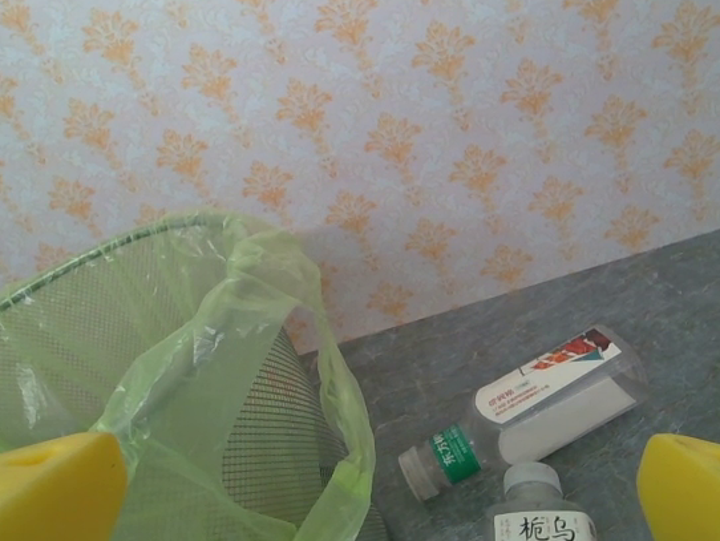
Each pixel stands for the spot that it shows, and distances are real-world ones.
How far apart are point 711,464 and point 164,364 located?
17.2 centimetres

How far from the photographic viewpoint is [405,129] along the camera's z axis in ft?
1.703

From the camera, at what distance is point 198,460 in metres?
0.204

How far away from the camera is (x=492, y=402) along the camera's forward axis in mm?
409

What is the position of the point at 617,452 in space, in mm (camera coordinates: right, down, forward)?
(202, 143, 400)

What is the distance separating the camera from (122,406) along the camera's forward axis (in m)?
0.192

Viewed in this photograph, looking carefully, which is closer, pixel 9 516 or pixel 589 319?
pixel 9 516

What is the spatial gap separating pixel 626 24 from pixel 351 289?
1.279ft

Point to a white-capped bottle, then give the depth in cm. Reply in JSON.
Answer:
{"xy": [538, 528], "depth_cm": 32.8}

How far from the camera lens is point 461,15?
0.459 metres

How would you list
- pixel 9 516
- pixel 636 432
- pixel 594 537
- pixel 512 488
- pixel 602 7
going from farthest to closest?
1. pixel 602 7
2. pixel 636 432
3. pixel 512 488
4. pixel 594 537
5. pixel 9 516

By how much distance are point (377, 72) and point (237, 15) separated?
0.138m

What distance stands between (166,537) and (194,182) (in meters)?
0.420

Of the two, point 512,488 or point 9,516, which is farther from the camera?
point 512,488

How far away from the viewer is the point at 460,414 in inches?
19.41

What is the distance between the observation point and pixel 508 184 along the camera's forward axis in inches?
21.37

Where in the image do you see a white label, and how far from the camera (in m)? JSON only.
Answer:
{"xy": [553, 427], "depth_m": 0.400}

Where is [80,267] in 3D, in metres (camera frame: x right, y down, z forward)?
(-0.210, -0.002, 0.396)

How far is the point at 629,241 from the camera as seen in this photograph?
0.569 meters
